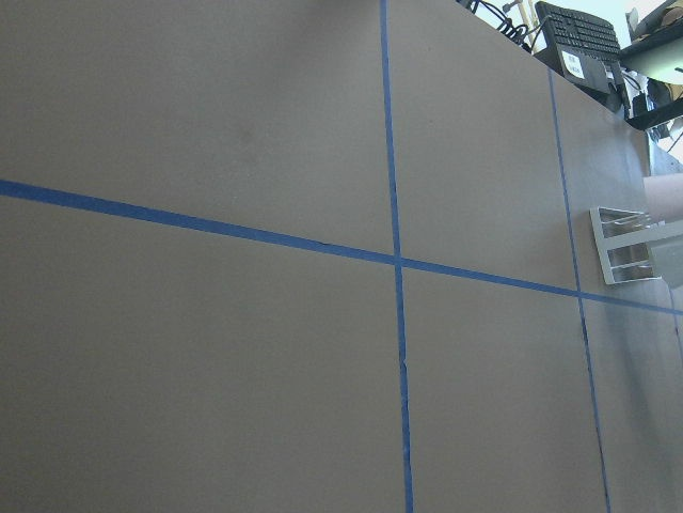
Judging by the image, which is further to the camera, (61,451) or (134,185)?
(134,185)

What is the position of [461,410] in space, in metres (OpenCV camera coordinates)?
(0.128, 0.163, 0.533)

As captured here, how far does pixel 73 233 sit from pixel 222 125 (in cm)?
15.2

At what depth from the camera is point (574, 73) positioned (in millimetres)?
1026

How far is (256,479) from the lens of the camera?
0.372m

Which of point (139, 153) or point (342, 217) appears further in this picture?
point (342, 217)

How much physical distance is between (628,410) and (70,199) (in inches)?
32.67

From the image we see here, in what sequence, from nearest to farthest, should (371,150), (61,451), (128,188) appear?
1. (61,451)
2. (128,188)
3. (371,150)

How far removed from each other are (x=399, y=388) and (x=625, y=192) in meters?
0.747

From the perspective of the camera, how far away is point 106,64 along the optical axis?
0.364m

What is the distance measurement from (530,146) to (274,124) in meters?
0.468

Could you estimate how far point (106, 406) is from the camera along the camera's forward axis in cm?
31.8

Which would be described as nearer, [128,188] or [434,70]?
[128,188]

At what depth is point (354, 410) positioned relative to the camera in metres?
0.443

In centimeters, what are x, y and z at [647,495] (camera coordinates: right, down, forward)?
(47.8, 36.9, 77.2)

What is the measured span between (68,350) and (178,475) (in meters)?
0.111

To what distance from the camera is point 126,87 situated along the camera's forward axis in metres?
0.370

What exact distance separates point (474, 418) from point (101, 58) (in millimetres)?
489

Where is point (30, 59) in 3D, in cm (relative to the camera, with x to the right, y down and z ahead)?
(-20.9, -13.4, 33.1)

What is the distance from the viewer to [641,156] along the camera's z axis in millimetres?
1077

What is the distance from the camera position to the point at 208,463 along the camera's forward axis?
1.153ft

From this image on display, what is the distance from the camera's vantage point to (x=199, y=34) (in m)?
0.420

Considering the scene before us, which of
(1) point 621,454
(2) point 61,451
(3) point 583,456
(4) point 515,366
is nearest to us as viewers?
(2) point 61,451
